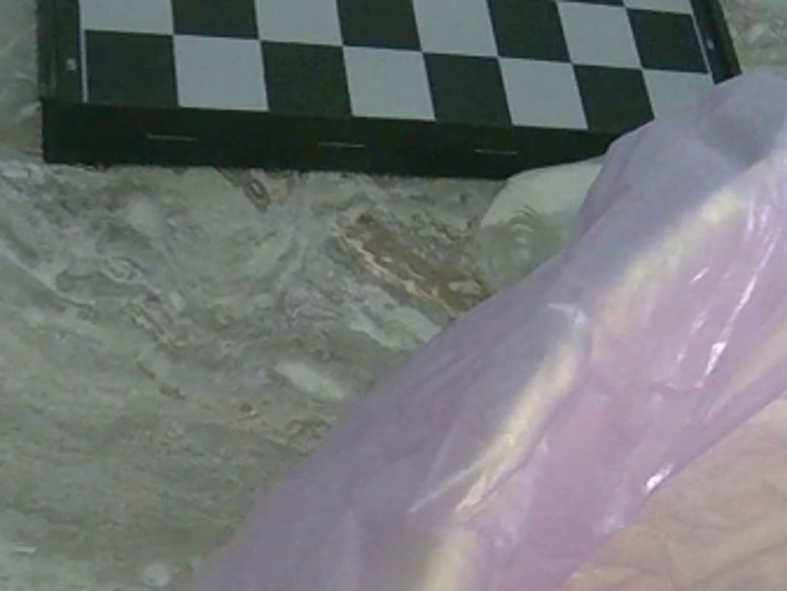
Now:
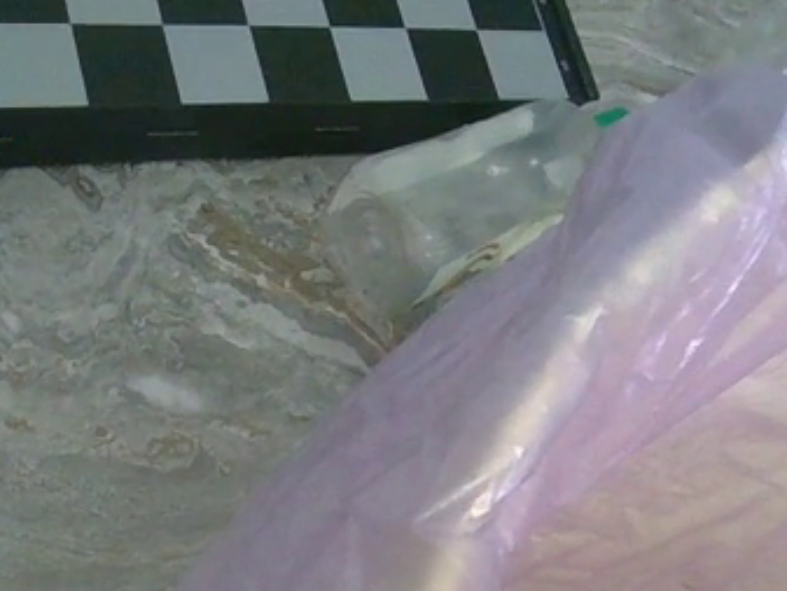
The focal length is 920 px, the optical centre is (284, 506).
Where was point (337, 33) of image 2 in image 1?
[504, 63]
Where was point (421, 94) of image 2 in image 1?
[581, 123]
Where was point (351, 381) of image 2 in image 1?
hidden
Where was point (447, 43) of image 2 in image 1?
[611, 79]
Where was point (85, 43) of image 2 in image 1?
[271, 57]
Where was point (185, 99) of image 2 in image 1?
[356, 112]
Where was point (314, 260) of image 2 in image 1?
[463, 273]
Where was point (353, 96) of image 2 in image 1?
[515, 121]
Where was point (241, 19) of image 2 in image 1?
[415, 46]
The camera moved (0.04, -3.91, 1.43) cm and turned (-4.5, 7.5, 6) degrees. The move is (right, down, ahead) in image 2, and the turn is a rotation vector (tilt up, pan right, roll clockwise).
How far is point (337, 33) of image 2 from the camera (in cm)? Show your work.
Same point in image 1: (504, 63)
Lens distortion: small
Without the rotation = (504, 63) rotated by (4.5, -7.5, -6) degrees = (335, -35)
Disparity in y = -35 - 33 = -68 px
Pixels from centre = -35 - 506 = -541 px
Depth = (focal length × move down - pixels from centre × move ahead) / disparity = (920 × (-3.91) - (-541) × 1.43) / (-68) = (-3597.2 - (-773.63)) / (-68) = -2823.57 / (-68) = 41.5 cm
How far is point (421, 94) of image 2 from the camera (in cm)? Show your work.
Same point in image 1: (581, 123)
Lens distortion: small
Without the rotation = (581, 123) rotated by (4.5, -7.5, -6) degrees = (416, 25)
Disparity in y = 25 - 94 = -69 px
Pixels from centre = 25 - 506 = -481 px
Depth = (focal length × move down - pixels from centre × move ahead) / disparity = (920 × (-3.91) - (-481) × 1.43) / (-69) = (-3597.2 - (-687.83)) / (-69) = -2909.37 / (-69) = 42.2 cm
